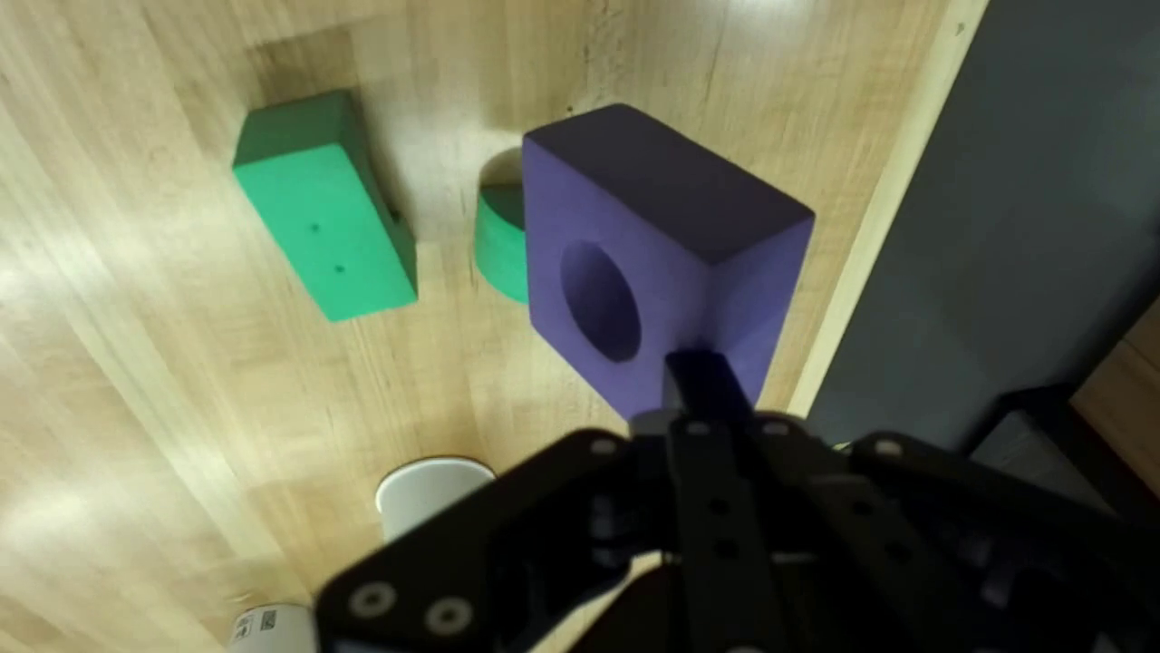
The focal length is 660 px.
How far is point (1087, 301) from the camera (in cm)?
219.8
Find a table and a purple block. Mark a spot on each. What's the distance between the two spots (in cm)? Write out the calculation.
Table: at (362, 390), depth ≈ 34.8 cm
Purple block: at (658, 258), depth ≈ 16.0 cm
Difference in the image plane ≈ 14.2 cm
Depth difference = 34.8 - 16.0 = 18.8 cm
Distance = √(difference in the image plane² + depth difference²) = √(14.2² + 18.8²) = 23.6 cm
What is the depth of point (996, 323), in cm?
215.5
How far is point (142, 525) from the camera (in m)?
0.39
